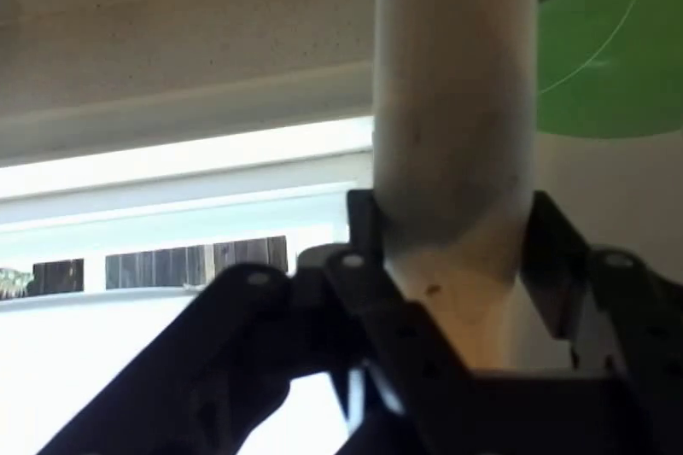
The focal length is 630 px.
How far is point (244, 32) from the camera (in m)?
0.605
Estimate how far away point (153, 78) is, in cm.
61.4
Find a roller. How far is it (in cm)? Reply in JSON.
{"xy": [457, 36], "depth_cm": 13.5}
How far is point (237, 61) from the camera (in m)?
0.600
